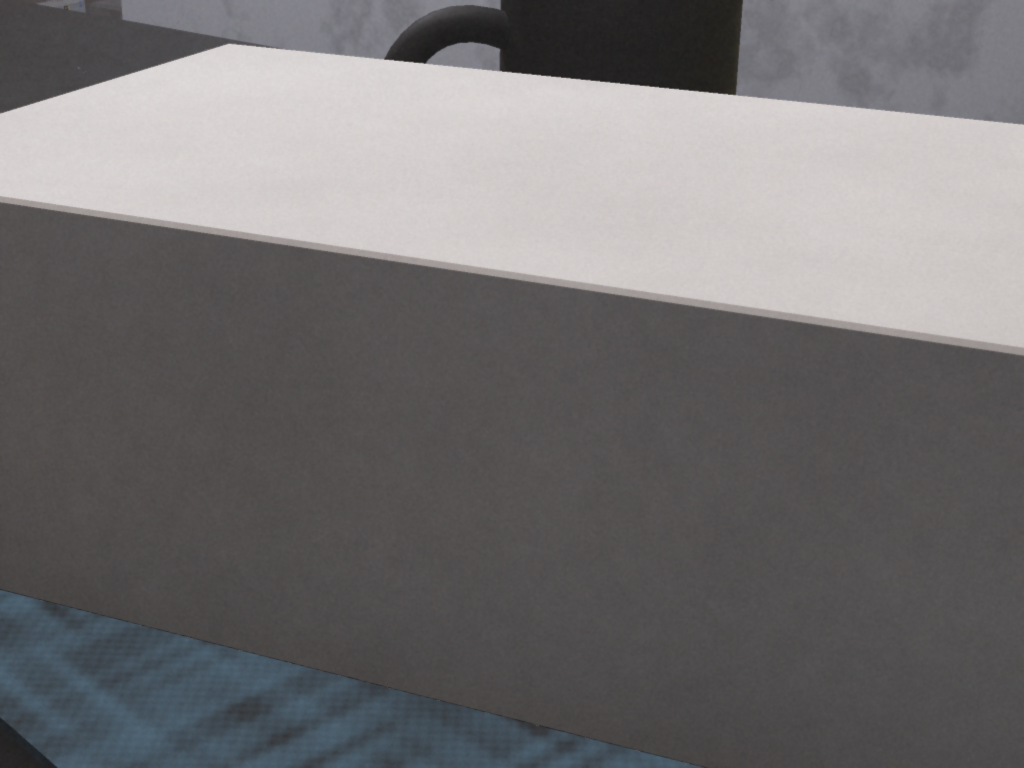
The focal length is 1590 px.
Prompt: What's the camera depth reading for pixel (205, 25), in cm?
Response: 114.0

Prompt: Out of pixel (774, 399) and pixel (230, 505), which one is the farther away?
Response: pixel (230, 505)

Prompt: I need to know: is pixel (6, 259) over 47 centimetres from the camera?
Response: no

